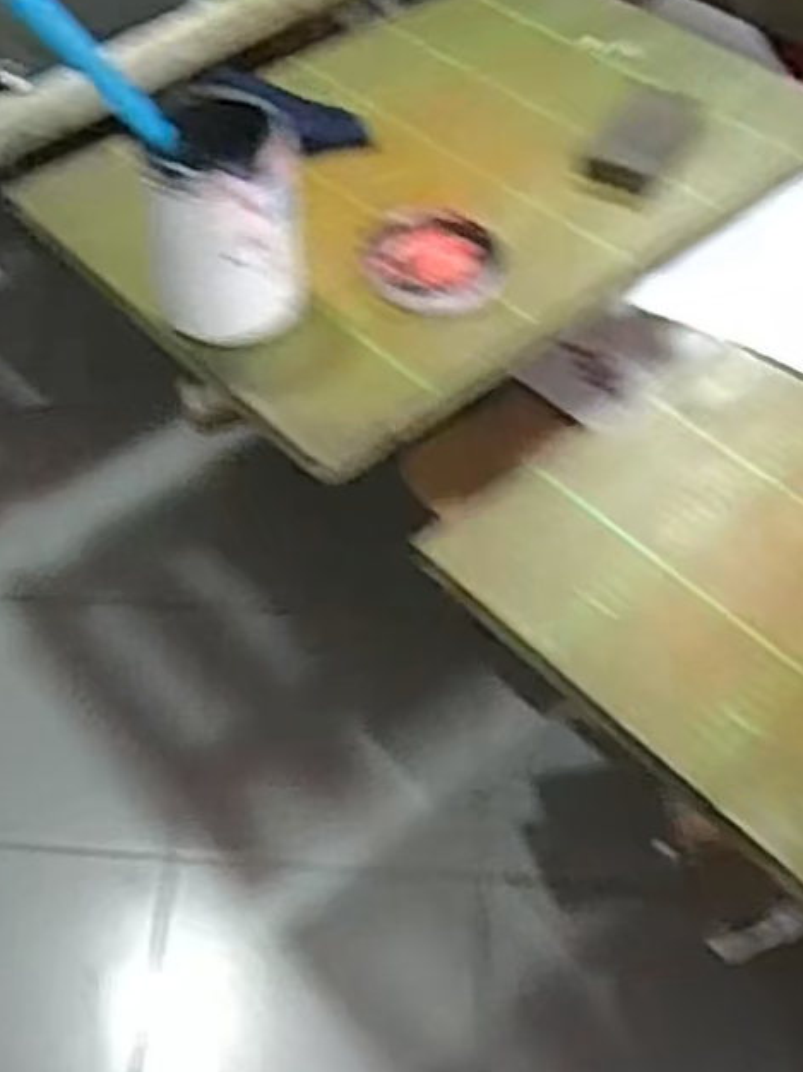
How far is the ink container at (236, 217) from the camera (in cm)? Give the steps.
Endpoints: (213, 86), (231, 348)
True size ≈ 17.6 cm
Size in pixels = sqrt((231 - 213)^2 + (348 - 86)^2) = 263 px
Focal length ≈ 1200 px
Depth = focal length * true size / size in pixels = 1200 * 17.6 / 263 = 80.3 cm
